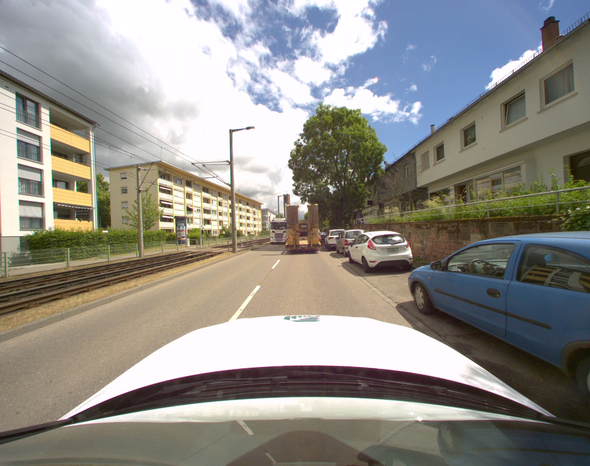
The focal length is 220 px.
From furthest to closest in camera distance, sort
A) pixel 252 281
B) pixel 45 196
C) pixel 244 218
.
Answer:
pixel 244 218 > pixel 45 196 > pixel 252 281

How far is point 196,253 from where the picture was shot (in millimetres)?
20242

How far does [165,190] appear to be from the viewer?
42.7 m

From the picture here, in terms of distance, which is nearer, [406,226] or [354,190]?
[406,226]

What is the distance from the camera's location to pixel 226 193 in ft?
214

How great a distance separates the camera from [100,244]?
1991 cm

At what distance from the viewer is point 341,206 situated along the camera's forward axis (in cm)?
2719

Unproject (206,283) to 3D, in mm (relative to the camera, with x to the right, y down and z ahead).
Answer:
(-2881, 1600, 6890)

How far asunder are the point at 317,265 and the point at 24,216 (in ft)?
76.6

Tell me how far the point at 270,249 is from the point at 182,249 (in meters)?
13.5

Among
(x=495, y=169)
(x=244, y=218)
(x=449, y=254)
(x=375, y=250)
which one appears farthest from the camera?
(x=244, y=218)

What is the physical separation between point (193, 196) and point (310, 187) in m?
30.0

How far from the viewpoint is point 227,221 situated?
217 feet

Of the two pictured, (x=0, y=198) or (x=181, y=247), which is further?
(x=181, y=247)

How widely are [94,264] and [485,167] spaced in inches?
962

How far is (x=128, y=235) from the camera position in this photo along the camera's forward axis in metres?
23.0

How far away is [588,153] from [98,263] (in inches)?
978

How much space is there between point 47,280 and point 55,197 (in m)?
16.4

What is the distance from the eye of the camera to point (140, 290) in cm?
610

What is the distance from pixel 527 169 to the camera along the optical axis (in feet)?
32.9

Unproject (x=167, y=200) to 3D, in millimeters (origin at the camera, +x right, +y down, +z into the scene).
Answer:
(-24747, -5724, 41558)

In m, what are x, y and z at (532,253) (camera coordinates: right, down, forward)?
(2.60, 0.24, 2.46)
